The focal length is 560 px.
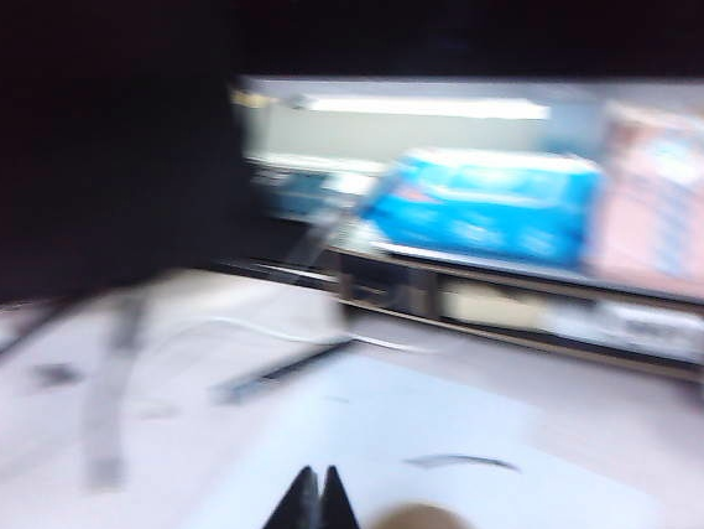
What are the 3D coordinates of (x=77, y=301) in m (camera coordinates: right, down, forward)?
(-0.351, 0.047, 0.741)

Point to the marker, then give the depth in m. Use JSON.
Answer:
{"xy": [281, 371], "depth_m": 0.575}

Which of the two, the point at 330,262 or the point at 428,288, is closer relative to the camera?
the point at 428,288

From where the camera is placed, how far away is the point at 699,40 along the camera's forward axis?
383 millimetres

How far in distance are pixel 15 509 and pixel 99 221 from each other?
0.956 feet

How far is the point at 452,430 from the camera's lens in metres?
0.487

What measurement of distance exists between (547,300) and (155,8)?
17.65 inches

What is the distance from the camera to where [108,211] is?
62.5 centimetres

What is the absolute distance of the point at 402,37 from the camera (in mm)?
481

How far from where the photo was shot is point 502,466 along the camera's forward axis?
0.451 metres

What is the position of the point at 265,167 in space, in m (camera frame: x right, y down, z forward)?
(-0.124, -0.138, 0.808)

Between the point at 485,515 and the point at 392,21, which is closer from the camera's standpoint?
the point at 485,515

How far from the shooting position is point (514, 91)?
46.2 cm

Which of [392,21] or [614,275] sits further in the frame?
[392,21]

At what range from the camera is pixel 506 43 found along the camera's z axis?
17.47 inches

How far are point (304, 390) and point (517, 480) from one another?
0.213 metres

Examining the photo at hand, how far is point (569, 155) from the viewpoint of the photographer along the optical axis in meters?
0.557

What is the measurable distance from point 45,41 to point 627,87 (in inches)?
19.98
